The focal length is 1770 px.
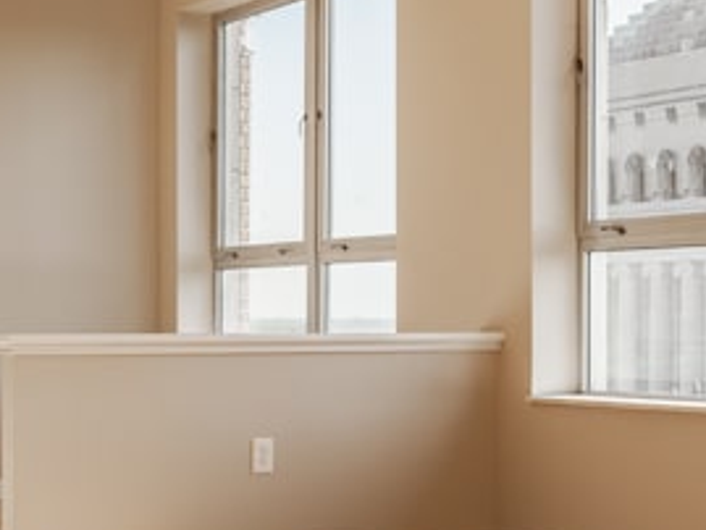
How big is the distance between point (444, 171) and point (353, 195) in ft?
3.61

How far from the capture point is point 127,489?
5612 mm

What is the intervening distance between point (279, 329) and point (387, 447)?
6.85 ft

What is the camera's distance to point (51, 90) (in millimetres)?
8493

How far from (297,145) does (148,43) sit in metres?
1.24

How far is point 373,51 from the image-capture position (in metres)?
7.36

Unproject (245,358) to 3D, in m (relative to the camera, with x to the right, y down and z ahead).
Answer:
(-0.35, 0.31, 5.84)

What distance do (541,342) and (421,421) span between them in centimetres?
50

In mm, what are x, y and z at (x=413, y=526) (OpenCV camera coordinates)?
(205, 891, 6100)

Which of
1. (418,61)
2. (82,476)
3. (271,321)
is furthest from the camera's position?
(271,321)

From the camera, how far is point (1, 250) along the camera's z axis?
27.4 ft

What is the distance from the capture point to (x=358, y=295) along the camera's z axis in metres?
7.52

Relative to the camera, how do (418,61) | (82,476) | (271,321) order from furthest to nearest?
(271,321) → (418,61) → (82,476)

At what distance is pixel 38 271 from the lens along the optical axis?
8.44 meters

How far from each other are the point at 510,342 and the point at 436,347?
253mm

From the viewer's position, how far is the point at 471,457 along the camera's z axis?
20.4 feet

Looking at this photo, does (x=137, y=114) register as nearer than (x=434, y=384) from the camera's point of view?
No

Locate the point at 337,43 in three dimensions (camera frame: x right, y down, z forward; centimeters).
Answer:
(-7, -96, 767)

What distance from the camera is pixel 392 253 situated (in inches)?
285

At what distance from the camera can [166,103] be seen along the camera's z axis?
342 inches

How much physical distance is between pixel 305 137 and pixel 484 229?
1.79 meters

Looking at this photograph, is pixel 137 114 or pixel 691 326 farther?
pixel 137 114

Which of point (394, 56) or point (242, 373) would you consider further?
point (394, 56)
